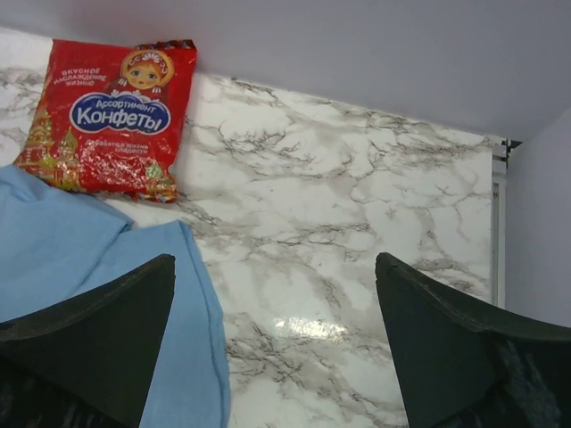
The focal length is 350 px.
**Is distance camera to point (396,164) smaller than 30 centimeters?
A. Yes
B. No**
B

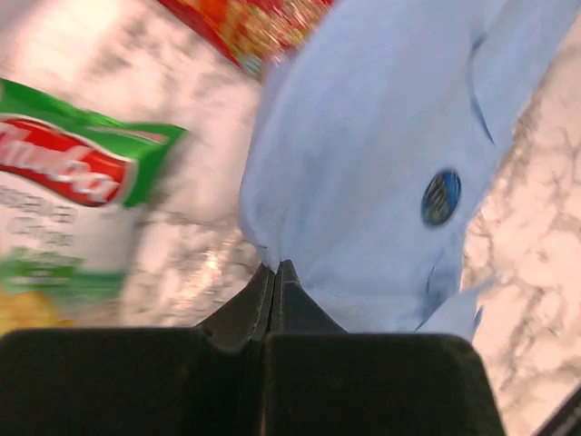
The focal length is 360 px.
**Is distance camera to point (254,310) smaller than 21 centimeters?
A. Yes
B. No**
A

